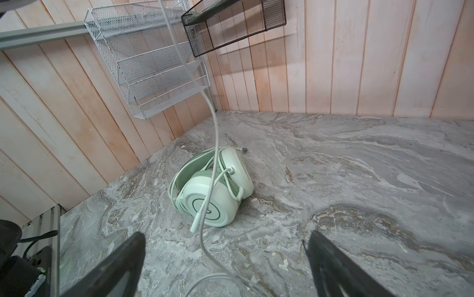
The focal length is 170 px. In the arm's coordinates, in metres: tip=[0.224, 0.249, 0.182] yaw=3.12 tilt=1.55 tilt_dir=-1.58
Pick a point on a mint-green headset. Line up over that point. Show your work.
Mint-green headset: at (213, 203)
Going straight down, the gripper lands: below the picture
Gap right in the picture ≈ -0.049 m
Gap up in the picture ≈ 0.132 m
Picture right, in the arm's axes = (cos(yaw), sin(yaw)) = (cos(3.12), sin(3.12)) = (-1.000, 0.022)
Picture up, in the arm's axes = (-sin(yaw), cos(yaw)) = (-0.022, -1.000)
Move = gap right * picture right + gap up * picture up = -0.049 * (-1.000, 0.022) + 0.132 * (-0.022, -1.000) = (0.046, -0.133) m
Goal = tip + move = (0.224, 0.249) + (0.046, -0.133) = (0.270, 0.116) m
Distance to move = sqrt(0.046^2 + (-0.133)^2) = 0.141 m
Lined up before the move (within 0.02 m)? 0.141 >= 0.02, so no
